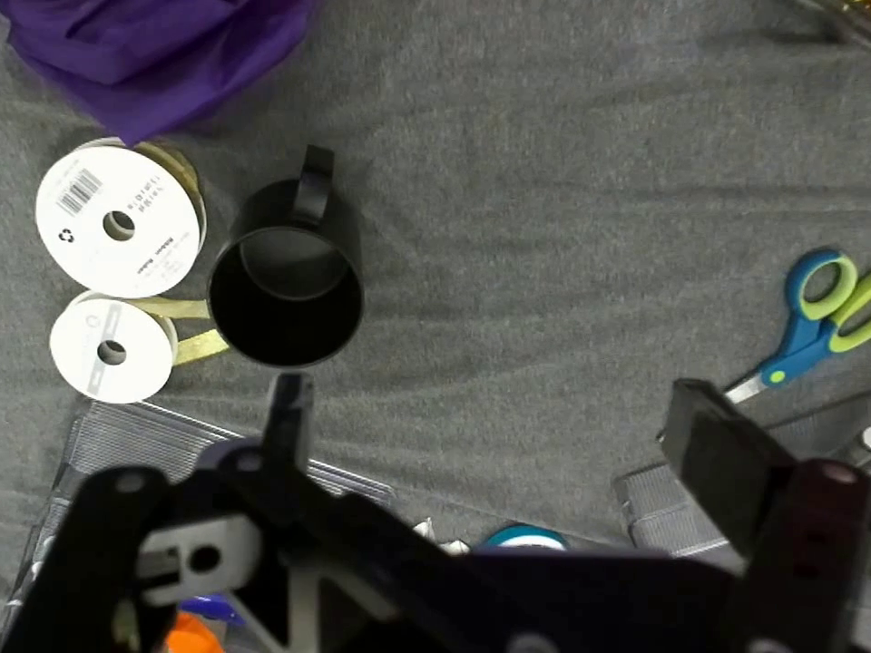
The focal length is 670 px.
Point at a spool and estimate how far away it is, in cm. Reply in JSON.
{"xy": [120, 214], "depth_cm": 42.8}
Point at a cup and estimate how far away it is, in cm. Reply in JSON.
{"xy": [285, 288], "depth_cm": 41.8}
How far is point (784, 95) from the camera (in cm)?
39.6
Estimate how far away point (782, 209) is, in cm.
43.1
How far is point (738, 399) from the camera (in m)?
0.50
